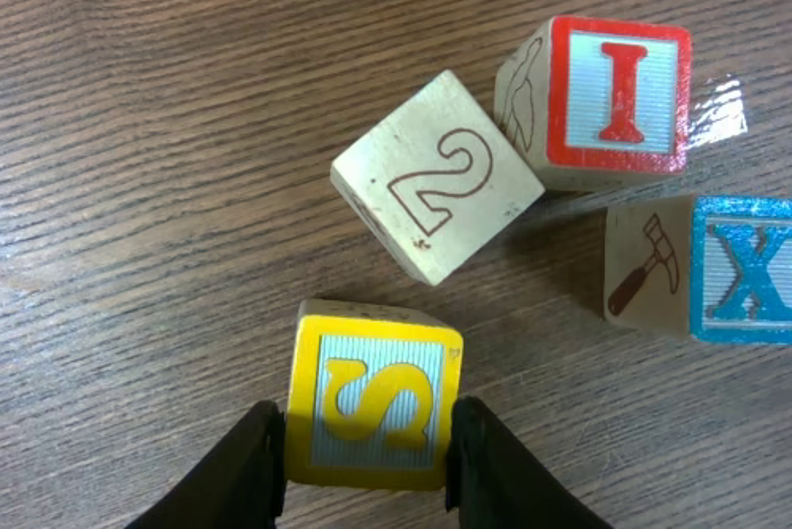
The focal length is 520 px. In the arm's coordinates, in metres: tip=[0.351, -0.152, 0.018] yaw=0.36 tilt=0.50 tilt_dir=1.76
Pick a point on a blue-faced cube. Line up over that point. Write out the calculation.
Blue-faced cube: at (713, 256)
Spot straight below the gripper: (367, 427)
Offset right in the image ≈ 0.069 m
Offset up in the image ≈ 0.032 m
Image right, in the arm's axes = (cos(yaw), sin(yaw)) = (cos(0.36), sin(0.36)) = (0.936, 0.352)
Image up, in the arm's axes = (-sin(yaw), cos(yaw)) = (-0.352, 0.936)
Move = offset right × image right + offset up × image up = 0.069 × (0.936, 0.352) + 0.032 × (-0.352, 0.936) = (0.053, 0.054) m
Goal = tip + move = (0.351, -0.152) + (0.053, 0.054) = (0.404, -0.098) m
Length of the move = √(0.053² + 0.054²) = 0.076 m
Lined up before the move (within 0.02 m)? 0.076 ≥ 0.02, so no
